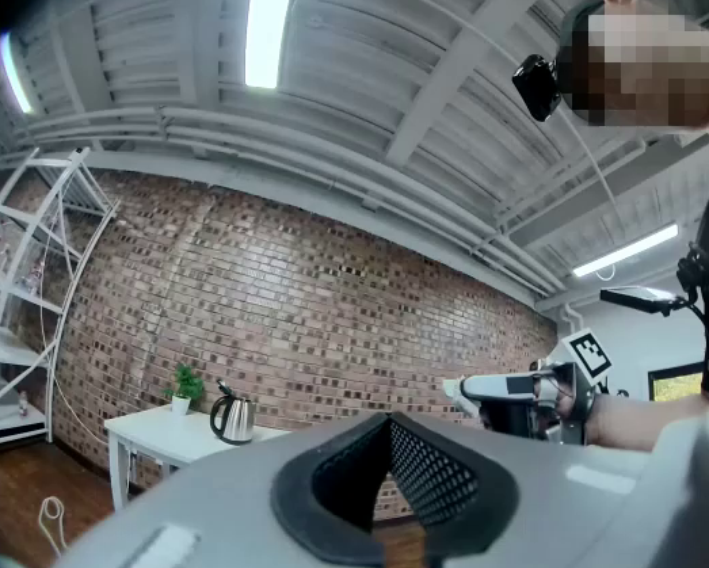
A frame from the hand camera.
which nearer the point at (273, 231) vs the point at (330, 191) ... The point at (273, 231).
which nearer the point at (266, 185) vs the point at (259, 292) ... The point at (259, 292).
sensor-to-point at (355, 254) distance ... 1.65 m.
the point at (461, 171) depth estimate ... 1.56 m.
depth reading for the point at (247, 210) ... 1.52 m.
